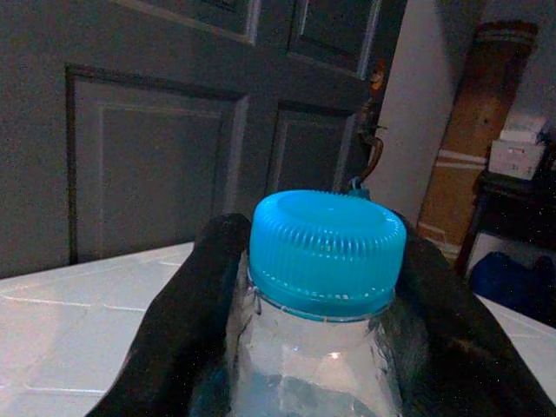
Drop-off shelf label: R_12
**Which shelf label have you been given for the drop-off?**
The drop-off shelf label is R_12.

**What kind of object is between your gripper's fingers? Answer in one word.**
Bottle

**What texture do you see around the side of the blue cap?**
Fine vertical ridges

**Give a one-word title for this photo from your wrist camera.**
Grasp

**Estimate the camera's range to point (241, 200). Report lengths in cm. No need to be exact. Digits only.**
61

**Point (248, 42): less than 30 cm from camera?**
No

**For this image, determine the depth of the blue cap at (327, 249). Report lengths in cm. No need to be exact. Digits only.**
6

